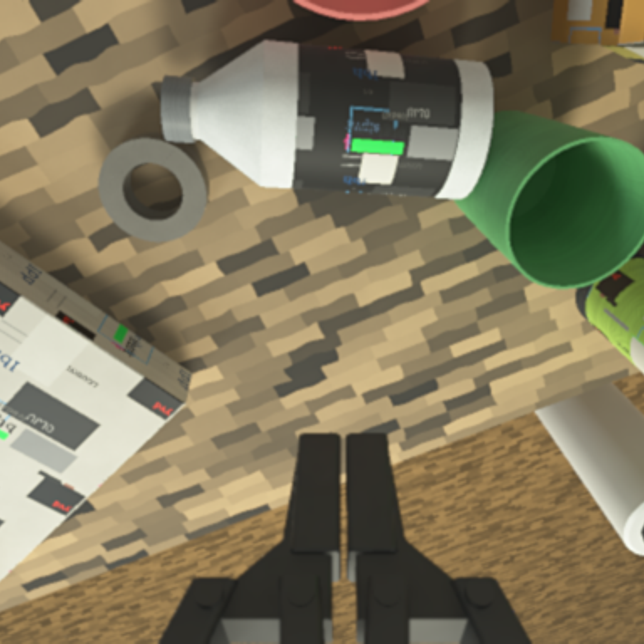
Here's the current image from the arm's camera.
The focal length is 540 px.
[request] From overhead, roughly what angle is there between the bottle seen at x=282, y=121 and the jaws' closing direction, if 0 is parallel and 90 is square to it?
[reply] 6°
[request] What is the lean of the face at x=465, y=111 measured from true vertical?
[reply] 66°
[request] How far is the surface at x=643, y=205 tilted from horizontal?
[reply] 89°
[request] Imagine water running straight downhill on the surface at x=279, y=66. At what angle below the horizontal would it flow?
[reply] 47°
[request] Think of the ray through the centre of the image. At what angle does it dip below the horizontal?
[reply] 61°
